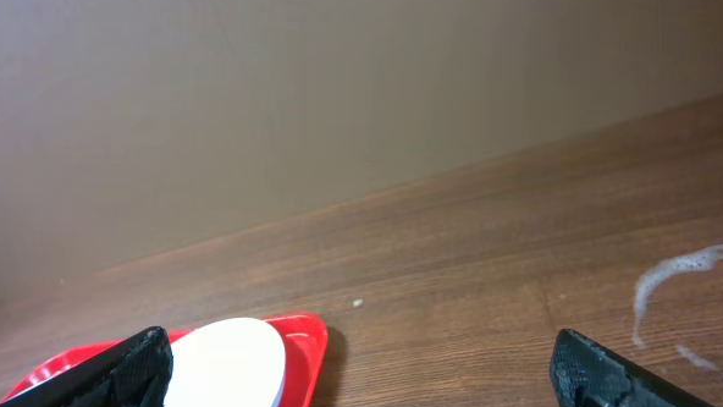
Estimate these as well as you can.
Find the distance between pixel (556, 102) and the camera. Tell me briefly.
Answer:
It's about 55.4cm away.
Find the distance between pixel (603, 130) and the camera. Tell me briefly.
Answer:
It's about 55.7cm away.
Find the distance between pixel (121, 40) and the camera. Tell me briefly.
Answer:
It's about 54.8cm away.
Find the distance between pixel (643, 282) and the camera. Tell me briefly.
Answer:
It's about 31.1cm away.
Find the distance between pixel (420, 83) and the camera. Tell me briefly.
Answer:
It's about 55.2cm away.
Find the distance between pixel (5, 242) and the camera. Tell me briefly.
Answer:
It's about 73.8cm away.
What's the depth of pixel (492, 306) in this frame? Tell me briefly.
Answer:
Its depth is about 34.4cm.
